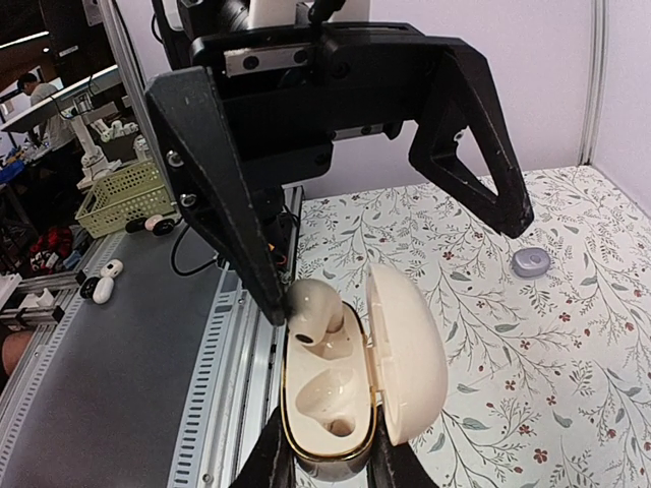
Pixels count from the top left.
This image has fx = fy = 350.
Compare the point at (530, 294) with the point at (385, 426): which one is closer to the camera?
point at (385, 426)

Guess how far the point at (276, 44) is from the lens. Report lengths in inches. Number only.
4.6

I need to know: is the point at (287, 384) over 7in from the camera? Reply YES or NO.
NO.

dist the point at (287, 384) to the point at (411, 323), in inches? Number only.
1.4

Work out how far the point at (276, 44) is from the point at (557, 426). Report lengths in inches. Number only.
16.5

